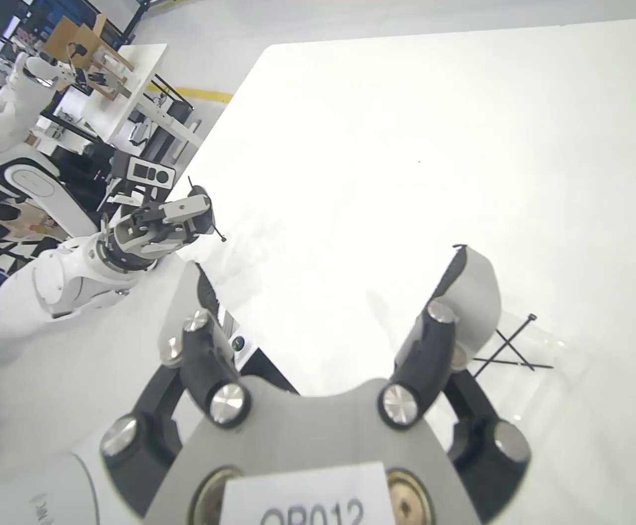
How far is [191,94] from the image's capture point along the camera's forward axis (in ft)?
7.571

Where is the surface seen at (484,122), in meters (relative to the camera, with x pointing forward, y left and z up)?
(0.295, -0.213, 0.171)

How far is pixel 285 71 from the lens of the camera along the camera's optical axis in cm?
53.0

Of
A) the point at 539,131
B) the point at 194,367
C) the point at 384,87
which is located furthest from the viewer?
the point at 384,87

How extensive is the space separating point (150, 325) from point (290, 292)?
6.075 feet

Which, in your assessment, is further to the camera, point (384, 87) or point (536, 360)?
point (384, 87)

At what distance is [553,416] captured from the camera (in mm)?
197

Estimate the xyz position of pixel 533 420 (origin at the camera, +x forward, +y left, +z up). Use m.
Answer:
(0.202, -0.190, -0.153)

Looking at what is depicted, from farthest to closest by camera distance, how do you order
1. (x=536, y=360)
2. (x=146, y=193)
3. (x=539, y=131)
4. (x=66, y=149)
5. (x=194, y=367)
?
(x=66, y=149) > (x=146, y=193) > (x=539, y=131) > (x=536, y=360) > (x=194, y=367)

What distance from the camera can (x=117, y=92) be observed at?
127.2 cm

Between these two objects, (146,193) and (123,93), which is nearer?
(146,193)

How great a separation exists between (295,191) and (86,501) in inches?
20.17

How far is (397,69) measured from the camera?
382 mm

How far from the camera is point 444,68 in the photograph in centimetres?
34.2

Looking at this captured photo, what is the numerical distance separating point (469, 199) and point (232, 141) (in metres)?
0.519

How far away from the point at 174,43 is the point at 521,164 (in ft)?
14.040

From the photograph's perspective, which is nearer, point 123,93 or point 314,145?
point 314,145

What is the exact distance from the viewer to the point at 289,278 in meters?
0.358

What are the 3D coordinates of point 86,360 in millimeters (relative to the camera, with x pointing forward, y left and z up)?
(1944, 2100, -961)

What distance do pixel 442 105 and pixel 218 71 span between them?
2.665 meters

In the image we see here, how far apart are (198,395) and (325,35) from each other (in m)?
2.166

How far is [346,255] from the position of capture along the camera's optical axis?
32.8cm

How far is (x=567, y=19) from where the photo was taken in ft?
2.957
